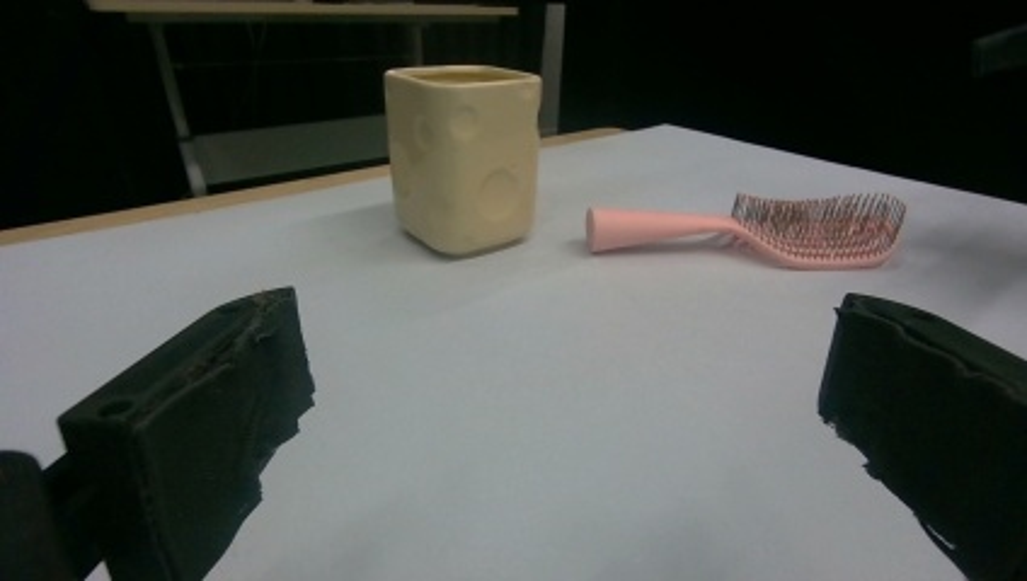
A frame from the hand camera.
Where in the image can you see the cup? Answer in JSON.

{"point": [466, 156]}

